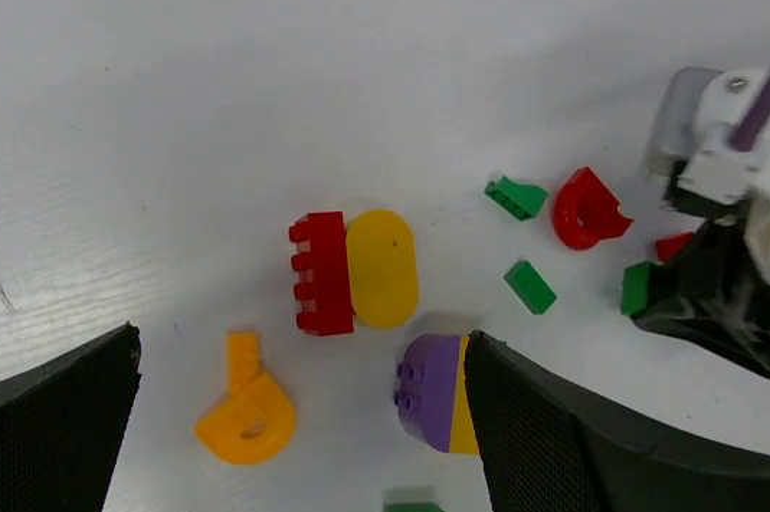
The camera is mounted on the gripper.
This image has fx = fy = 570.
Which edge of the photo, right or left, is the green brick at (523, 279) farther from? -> left
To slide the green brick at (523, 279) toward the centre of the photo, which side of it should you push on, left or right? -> right
